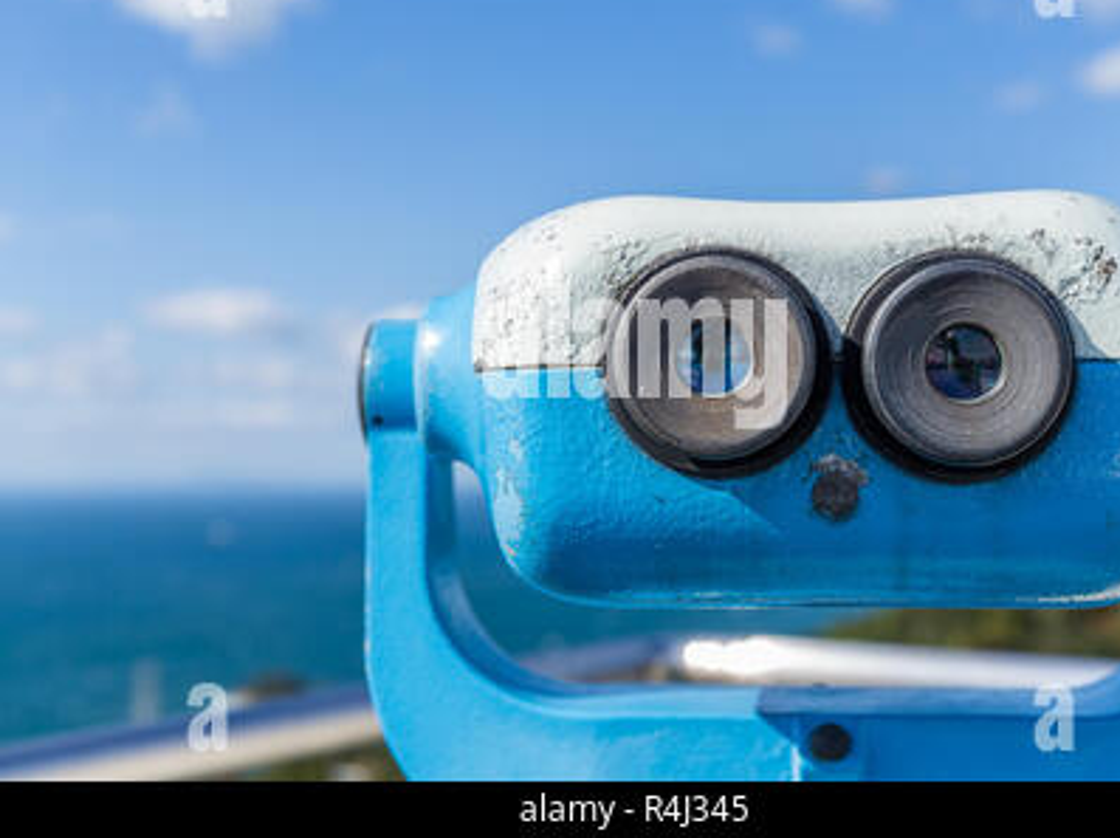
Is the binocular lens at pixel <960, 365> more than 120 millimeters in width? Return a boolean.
false

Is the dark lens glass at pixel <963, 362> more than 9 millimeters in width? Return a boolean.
true

